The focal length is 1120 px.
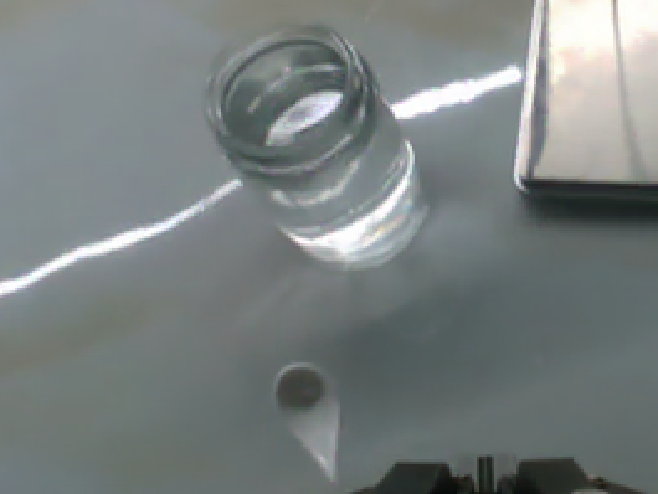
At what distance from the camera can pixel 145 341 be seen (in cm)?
50.5

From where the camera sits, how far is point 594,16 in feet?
1.59

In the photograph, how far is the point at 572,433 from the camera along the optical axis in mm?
429

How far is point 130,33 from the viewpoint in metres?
0.58

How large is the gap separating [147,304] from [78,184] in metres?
0.08

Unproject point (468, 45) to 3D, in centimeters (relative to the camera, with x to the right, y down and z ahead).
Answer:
(6.4, -9.4, 51.6)

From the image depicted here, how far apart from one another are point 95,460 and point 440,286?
6.22 inches

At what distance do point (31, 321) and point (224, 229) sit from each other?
9.3 centimetres

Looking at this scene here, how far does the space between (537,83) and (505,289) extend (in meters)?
0.09

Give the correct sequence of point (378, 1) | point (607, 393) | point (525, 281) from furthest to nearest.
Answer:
point (378, 1)
point (525, 281)
point (607, 393)

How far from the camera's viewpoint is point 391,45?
1.736ft

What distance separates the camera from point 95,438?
19.47 inches

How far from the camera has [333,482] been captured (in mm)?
449

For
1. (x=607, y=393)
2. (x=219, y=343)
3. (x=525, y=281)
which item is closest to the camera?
(x=607, y=393)

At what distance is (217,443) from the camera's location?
1.562 ft

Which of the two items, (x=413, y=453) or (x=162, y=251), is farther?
(x=162, y=251)

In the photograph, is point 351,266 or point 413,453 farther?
point 351,266

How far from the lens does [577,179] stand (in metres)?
0.46

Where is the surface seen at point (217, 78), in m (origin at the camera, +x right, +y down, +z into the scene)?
(-0.041, -0.063, 0.425)

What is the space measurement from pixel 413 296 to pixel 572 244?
0.07 metres

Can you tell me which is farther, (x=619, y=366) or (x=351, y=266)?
(x=351, y=266)

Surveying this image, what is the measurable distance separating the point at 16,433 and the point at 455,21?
264mm

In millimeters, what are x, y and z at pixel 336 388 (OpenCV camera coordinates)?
(4, 58, 469)
